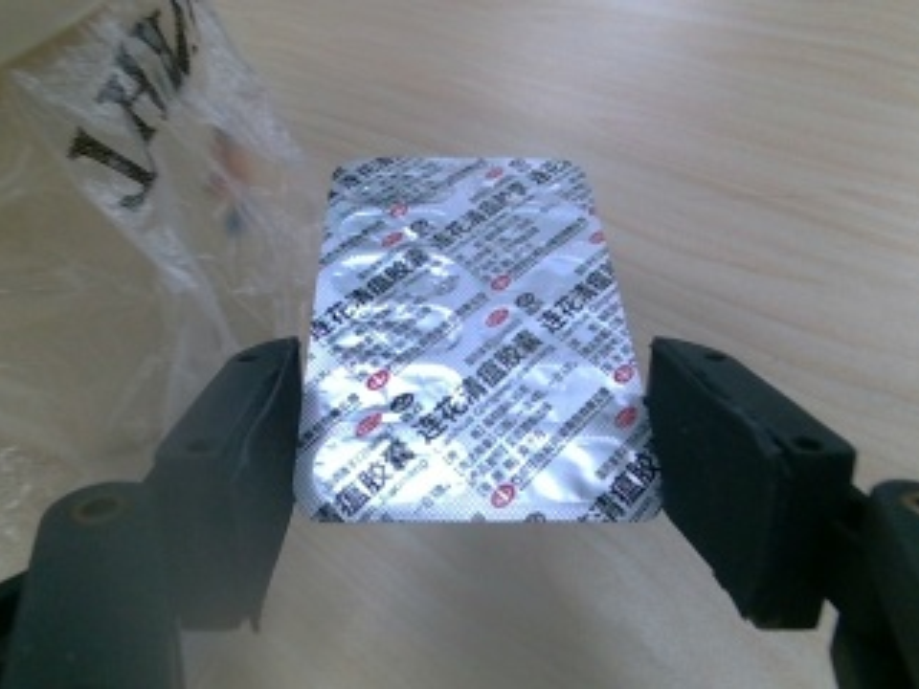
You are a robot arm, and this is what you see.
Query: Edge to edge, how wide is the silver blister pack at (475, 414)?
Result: The real width of the silver blister pack at (475, 414) is roughly 0.048 m.
